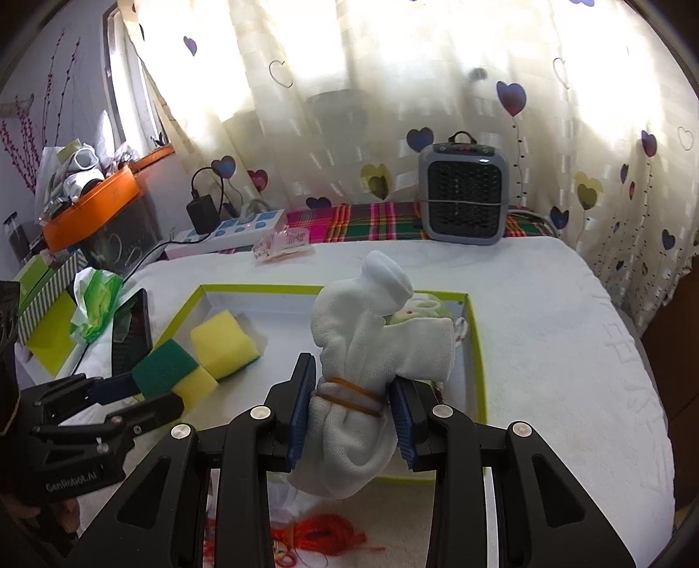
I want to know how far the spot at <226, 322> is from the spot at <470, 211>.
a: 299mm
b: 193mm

a

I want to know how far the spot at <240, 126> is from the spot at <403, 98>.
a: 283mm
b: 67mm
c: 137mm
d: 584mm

a

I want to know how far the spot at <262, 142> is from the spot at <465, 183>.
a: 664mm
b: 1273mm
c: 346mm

c

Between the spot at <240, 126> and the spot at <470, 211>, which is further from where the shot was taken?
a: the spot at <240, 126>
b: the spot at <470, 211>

a

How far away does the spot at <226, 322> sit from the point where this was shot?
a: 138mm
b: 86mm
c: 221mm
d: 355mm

c

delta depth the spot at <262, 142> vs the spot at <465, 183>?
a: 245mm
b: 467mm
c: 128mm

c

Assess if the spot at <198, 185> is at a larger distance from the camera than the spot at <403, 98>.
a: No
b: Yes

b

